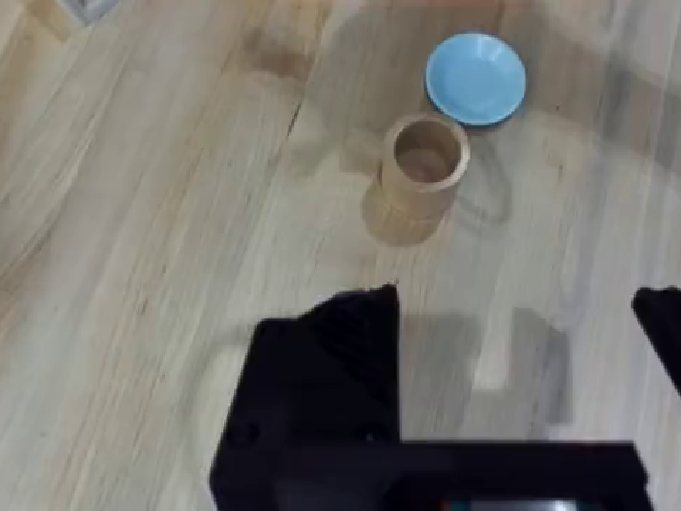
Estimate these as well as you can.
### Tell me the width of the light-blue dish @ (475,66) in the real world.
(A) 155mm (B) 78mm
B

